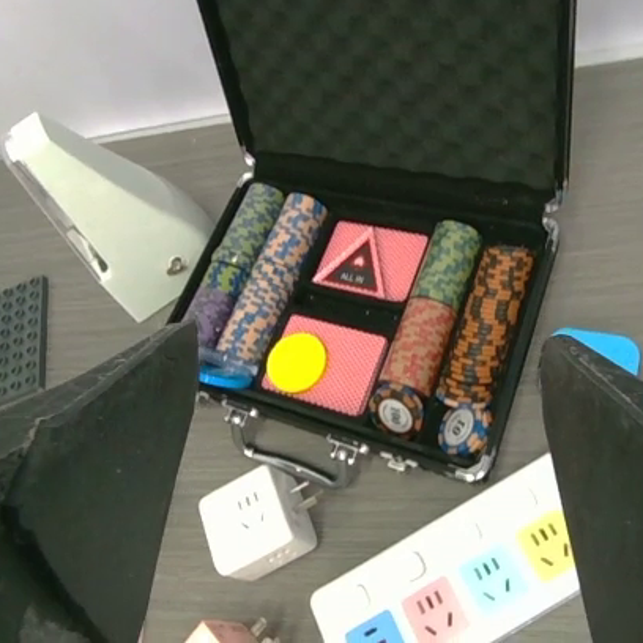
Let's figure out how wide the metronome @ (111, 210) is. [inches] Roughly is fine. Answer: It measures about 4 inches.
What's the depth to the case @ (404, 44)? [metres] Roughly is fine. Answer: Depth: 0.51 metres.
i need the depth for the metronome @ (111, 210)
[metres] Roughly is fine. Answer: Its depth is about 0.55 metres.
